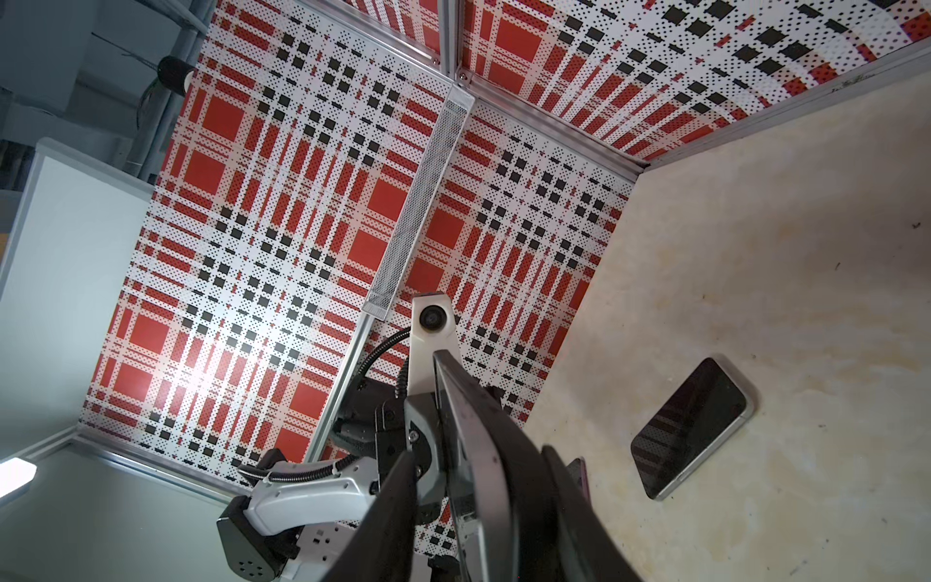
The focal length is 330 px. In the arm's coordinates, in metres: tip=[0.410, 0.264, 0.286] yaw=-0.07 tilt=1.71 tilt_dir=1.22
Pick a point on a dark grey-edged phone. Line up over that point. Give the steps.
Dark grey-edged phone: pixel (457, 428)
Spot straight below the gripper: below the picture
Error right in the picture ≈ 0.008 m
Error up in the picture ≈ 0.004 m
Picture right, in the arm's axes = (cos(yaw), sin(yaw)) = (cos(-0.07), sin(-0.07)) = (0.998, -0.070)
Picture up, in the arm's axes = (-sin(yaw), cos(yaw)) = (0.070, 0.998)
Move = error right × picture right + error up × picture up = 0.008 × (0.998, -0.070) + 0.004 × (0.070, 0.998) = (0.008, 0.003) m
New position = tip + move = (0.410, 0.264) + (0.008, 0.003) = (0.418, 0.267) m
Length of the move = √(0.008² + 0.003²) = 0.009 m
Already lined up (within 0.02 m)? 0.009 < 0.02, so yes
